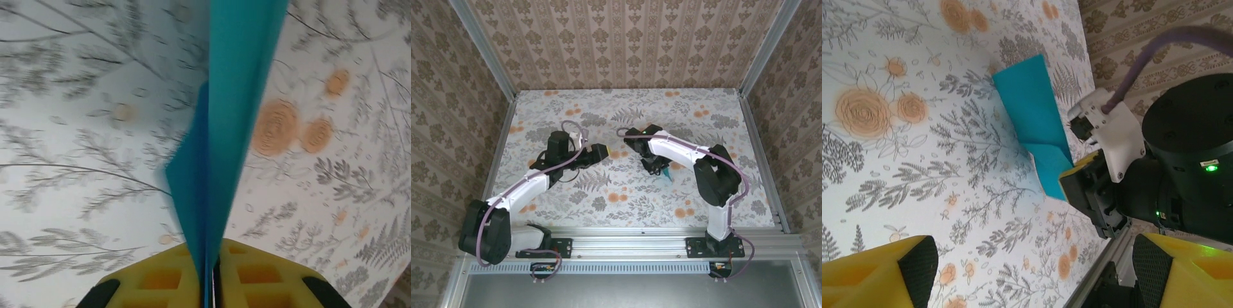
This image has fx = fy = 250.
(1) Quick check: how far is the paper plane near (1031, 110) from the spot at (1210, 97)? Answer in mm.
Solution: 198 mm
(2) Is the distance from the camera to the paper plane near (1031, 110) smaller than the distance from the camera to the spot at (1210, 124)?
Solution: no
(3) Can you tell if the spot at (1155, 72) is closer to the camera than the spot at (874, 172)?
Solution: no
